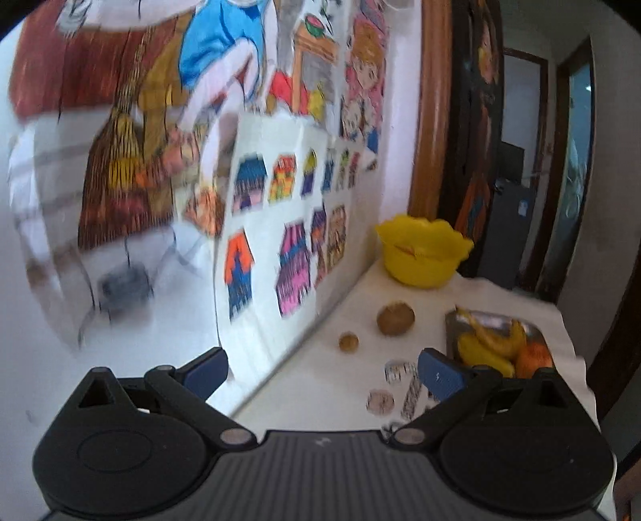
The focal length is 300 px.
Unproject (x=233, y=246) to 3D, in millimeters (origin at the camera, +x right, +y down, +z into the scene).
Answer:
(-77, -27, 246)

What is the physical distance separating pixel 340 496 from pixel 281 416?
0.296 metres

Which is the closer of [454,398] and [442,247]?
[454,398]

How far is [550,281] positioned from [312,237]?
2.564 m

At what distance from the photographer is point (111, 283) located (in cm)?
14.2

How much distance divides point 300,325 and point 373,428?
16.3cm

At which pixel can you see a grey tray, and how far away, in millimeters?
[454, 325], 495 millimeters

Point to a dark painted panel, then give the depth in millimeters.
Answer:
(476, 132), 919 millimeters

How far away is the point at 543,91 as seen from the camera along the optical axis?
61.80 inches

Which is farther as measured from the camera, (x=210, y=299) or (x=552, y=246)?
(x=552, y=246)

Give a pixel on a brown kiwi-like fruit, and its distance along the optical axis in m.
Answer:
(395,318), 0.454 m

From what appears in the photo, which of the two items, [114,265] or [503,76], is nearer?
[114,265]

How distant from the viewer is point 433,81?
559mm

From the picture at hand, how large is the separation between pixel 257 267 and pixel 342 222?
0.235m

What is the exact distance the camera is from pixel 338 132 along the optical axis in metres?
0.387

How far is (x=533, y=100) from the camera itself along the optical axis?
1662mm

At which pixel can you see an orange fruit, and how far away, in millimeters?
(535, 358), 336 millimeters

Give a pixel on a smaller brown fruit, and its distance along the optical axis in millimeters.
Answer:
(348, 342), 417 millimeters

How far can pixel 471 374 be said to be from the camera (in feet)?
0.293

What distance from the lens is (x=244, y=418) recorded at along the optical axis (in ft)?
0.970

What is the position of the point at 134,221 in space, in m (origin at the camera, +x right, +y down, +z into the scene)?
(-0.113, -0.034, 0.149)

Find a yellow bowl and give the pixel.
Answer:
(422, 252)

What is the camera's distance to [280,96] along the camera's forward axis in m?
0.244
